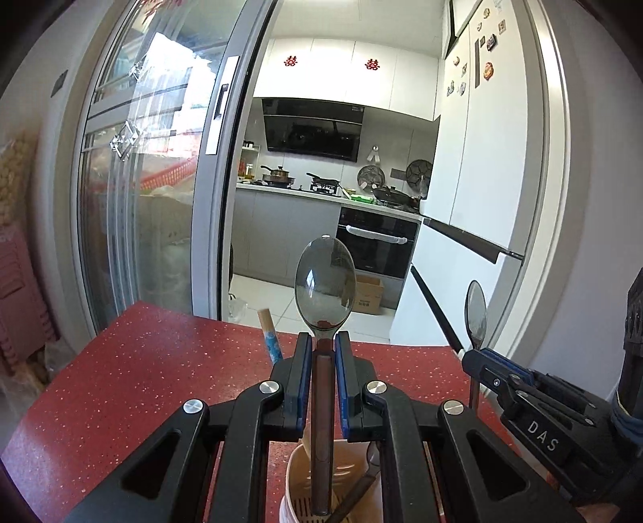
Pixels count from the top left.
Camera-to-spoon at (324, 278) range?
About 125 millimetres
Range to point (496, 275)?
About 491 millimetres
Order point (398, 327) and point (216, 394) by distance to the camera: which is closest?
Point (216, 394)
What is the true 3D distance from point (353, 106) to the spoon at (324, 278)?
About 2040 millimetres
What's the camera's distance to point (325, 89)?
About 1587 millimetres
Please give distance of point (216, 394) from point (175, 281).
About 459 millimetres
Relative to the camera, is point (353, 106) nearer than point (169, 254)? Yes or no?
No
